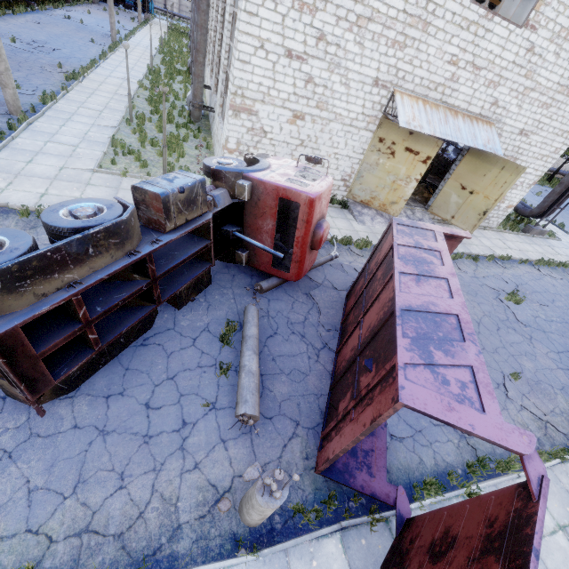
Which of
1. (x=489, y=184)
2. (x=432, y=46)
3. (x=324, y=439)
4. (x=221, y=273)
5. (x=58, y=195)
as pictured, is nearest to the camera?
(x=324, y=439)

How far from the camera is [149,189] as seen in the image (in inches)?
220

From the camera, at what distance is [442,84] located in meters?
12.1

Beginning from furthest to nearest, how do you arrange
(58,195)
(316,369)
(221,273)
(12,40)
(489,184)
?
(12,40) → (489,184) → (58,195) → (221,273) → (316,369)

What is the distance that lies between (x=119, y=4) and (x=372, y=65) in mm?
69186

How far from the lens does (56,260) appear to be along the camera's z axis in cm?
420

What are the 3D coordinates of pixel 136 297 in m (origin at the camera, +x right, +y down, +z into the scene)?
(-3.12, 0.27, 5.99)

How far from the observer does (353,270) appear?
10891 mm

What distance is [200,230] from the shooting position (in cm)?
723

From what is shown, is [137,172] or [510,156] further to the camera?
[510,156]

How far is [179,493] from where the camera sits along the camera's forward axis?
475 cm

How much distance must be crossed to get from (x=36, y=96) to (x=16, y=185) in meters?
9.26

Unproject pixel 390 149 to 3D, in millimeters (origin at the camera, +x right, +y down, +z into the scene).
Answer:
(4913, -6229, 13156)

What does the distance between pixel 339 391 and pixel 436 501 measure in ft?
9.31

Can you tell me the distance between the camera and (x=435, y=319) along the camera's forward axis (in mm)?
4910

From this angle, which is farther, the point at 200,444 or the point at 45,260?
the point at 200,444

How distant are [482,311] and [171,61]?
35.1m

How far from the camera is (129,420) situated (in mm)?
5312

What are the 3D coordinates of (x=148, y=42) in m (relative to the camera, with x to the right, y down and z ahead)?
(-16.56, -29.41, 34.53)

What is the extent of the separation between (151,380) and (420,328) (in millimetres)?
5315

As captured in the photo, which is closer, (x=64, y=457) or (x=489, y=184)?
(x=64, y=457)

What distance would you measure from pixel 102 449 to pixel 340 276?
814 centimetres

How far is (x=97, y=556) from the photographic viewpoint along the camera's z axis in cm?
401
